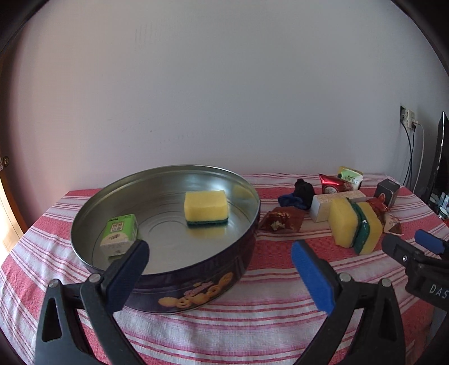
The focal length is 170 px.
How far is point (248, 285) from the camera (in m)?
0.171
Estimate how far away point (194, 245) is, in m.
0.232
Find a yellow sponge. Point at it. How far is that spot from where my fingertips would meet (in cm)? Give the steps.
Where the fingertips would meet: pixel (219, 236), depth: about 13.1 cm
Yellow sponge: pixel (203, 207), depth: about 25.7 cm
Forward = object depth - fingertip depth = 25.7 - 13.1 = 12.6 cm
Right of the fingertips: about -2.4 cm
Down from the fingertips: about -1.2 cm
Total distance = sqrt(forward^2 + right^2 + down^2) = sqrt(12.6^2 + (-2.4)^2 + (-1.2)^2) = 12.9 cm
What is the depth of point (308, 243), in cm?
22.0
